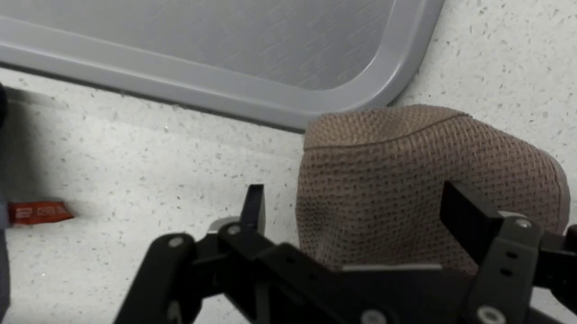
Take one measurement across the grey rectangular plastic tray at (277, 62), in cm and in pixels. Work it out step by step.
Actual size: about 21.4 cm
Opposite edges: (10, 64), (419, 64)
Apparent size = 419 - 10 = 409 px
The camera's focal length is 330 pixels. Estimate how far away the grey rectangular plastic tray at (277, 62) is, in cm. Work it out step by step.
Distance from the camera = focal length * actual size / apparent size = 330 * 21.4 / 409 = 17.3 cm
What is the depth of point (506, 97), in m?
0.20
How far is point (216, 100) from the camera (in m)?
0.18
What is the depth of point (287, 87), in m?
0.19
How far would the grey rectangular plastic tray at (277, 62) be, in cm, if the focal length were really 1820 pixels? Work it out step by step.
Distance from the camera = focal length * actual size / apparent size = 1820 * 21.4 / 409 = 95.2 cm
